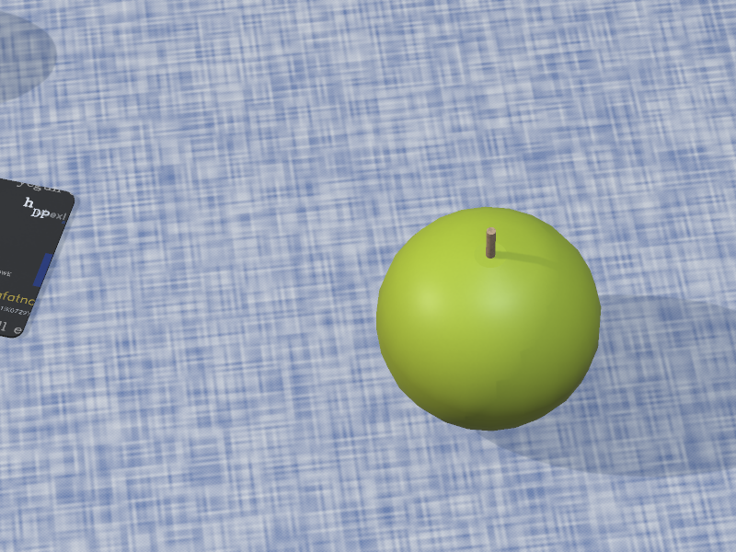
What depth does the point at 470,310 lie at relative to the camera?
2.883 ft

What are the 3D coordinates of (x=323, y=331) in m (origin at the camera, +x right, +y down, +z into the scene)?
(-0.013, 0.016, 0.940)

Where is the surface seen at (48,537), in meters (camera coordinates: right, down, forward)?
(-0.086, 0.070, 0.899)

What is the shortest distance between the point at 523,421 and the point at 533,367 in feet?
0.073

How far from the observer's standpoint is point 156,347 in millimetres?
938

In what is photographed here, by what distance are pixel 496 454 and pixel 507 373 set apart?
0.041m

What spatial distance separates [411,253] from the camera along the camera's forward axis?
896 millimetres

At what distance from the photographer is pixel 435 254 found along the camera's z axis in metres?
0.889

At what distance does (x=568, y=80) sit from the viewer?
99.7 centimetres

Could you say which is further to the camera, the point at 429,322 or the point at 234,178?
the point at 234,178

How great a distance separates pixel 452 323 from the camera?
879 mm

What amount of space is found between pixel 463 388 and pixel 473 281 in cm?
2.9

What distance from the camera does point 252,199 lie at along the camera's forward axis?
97.0cm

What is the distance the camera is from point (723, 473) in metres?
0.910

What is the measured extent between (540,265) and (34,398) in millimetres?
149

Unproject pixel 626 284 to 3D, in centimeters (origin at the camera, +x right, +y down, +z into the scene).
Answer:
(7.3, 0.2, 95.0)

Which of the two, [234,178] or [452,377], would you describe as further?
[234,178]

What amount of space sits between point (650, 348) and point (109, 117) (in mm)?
178

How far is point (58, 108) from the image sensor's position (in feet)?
3.255

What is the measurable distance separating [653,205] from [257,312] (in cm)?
12.0
